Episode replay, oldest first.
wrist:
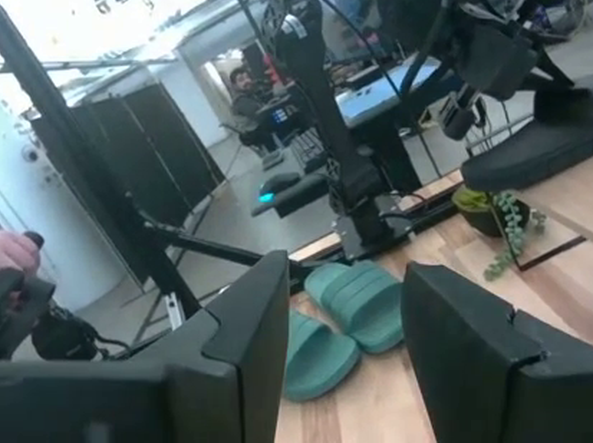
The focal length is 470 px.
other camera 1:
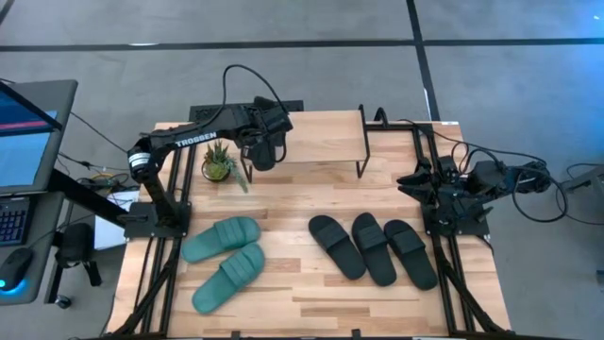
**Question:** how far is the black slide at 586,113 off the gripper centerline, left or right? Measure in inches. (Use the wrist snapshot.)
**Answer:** 10.6 inches to the right

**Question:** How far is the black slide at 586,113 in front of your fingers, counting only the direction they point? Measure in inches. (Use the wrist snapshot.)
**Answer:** 14.0 inches

